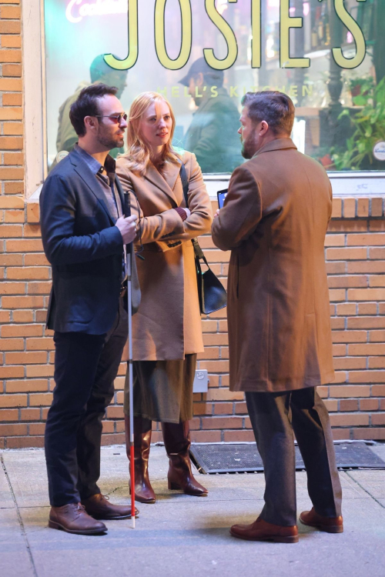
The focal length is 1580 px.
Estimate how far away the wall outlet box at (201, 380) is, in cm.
1089.1
